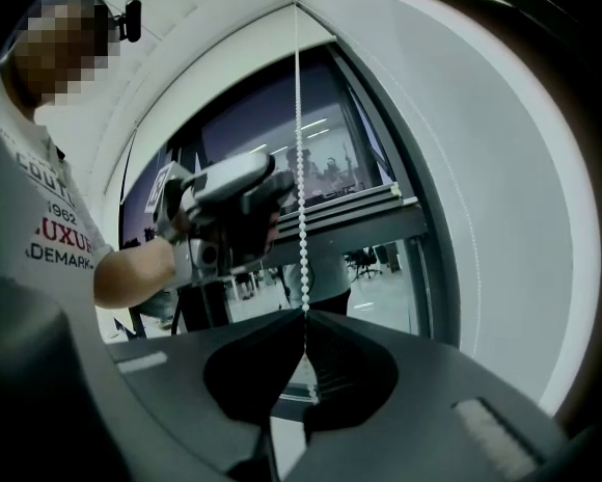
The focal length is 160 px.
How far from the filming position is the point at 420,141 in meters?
0.247

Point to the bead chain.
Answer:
[301,180]

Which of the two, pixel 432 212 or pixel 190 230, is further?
pixel 432 212

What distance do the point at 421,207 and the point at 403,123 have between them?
0.670 feet

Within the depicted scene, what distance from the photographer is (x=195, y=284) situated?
155 millimetres

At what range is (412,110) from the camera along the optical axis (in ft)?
0.726

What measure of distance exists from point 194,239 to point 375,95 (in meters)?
0.511

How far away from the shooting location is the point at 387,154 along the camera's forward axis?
1.015 ft

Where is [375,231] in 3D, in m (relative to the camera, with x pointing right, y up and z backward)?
(0.171, 0.022, -0.339)

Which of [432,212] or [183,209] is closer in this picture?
[183,209]

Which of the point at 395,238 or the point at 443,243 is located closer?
the point at 443,243

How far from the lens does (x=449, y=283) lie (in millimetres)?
243

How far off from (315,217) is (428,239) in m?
0.276

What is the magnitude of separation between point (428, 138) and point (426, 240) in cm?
22.8

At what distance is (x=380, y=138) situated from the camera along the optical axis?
314mm

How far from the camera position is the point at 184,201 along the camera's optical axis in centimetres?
14.3

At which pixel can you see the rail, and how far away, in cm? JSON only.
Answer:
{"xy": [358, 205], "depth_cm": 34.0}

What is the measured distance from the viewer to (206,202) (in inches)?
5.19

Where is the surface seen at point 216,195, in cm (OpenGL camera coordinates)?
(-7.6, 4.0, -12.8)
